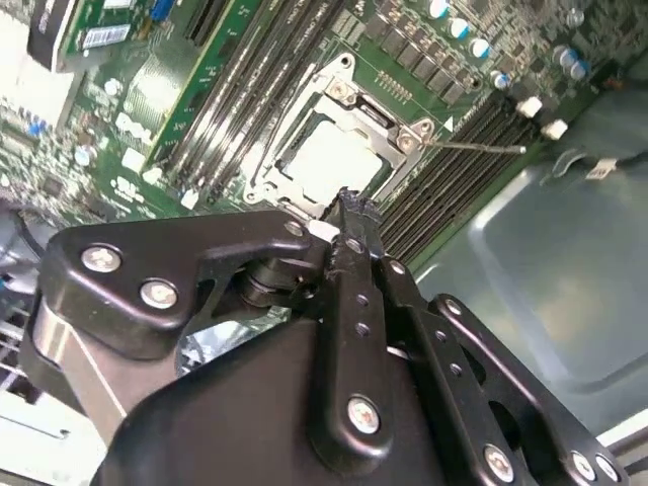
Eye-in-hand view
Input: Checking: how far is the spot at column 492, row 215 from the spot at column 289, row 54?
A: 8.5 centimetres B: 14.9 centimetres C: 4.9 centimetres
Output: B
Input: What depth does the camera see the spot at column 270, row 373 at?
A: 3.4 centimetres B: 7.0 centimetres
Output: B
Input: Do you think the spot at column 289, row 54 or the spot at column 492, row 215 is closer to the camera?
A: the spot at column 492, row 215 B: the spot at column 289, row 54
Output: B
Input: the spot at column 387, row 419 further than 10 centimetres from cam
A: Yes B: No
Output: B
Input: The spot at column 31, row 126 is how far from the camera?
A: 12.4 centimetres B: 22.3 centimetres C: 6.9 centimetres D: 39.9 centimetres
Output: B
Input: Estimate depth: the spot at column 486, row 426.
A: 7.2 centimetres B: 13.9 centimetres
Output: A
